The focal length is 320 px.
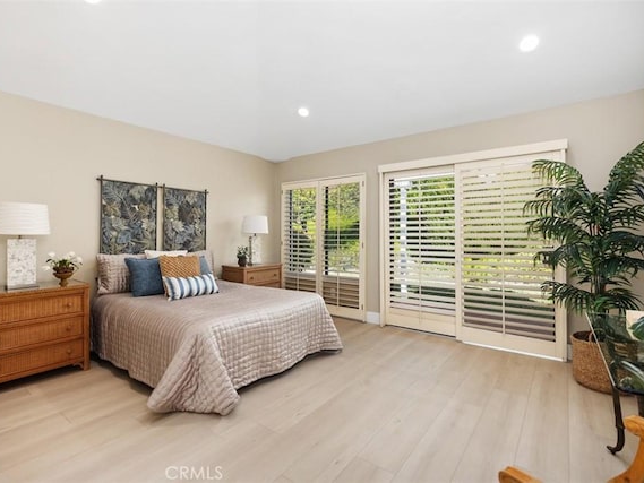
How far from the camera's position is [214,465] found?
5.37 ft

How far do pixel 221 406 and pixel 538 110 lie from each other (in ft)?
12.8

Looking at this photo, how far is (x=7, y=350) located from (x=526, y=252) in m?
4.57

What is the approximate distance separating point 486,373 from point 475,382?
9.7 inches

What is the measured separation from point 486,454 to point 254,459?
1254mm

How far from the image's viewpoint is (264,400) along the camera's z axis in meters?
2.31

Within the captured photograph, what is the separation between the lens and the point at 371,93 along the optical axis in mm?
3419

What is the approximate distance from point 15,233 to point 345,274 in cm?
356

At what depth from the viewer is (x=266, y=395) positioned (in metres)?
2.39

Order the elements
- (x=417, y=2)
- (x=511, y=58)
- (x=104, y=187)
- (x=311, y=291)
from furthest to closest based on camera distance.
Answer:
(x=311, y=291) > (x=104, y=187) > (x=511, y=58) > (x=417, y=2)

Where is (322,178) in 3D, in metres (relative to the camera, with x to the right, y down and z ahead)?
(-0.01, -0.96, 4.87)

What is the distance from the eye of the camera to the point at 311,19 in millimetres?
2549

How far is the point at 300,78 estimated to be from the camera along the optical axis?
3281 millimetres

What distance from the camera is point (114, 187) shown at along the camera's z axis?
345 cm

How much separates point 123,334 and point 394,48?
3.33 metres

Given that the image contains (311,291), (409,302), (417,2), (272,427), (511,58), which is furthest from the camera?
(311,291)

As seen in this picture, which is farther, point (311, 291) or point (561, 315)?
point (311, 291)

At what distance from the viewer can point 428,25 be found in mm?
2530

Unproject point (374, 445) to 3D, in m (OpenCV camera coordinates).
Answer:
(0.29, 1.16, 1.84)

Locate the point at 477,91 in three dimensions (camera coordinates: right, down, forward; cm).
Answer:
(149, -145, 317)

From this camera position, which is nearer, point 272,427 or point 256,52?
point 272,427

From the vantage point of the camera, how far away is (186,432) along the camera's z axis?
1.90 meters

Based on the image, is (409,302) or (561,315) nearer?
(561,315)
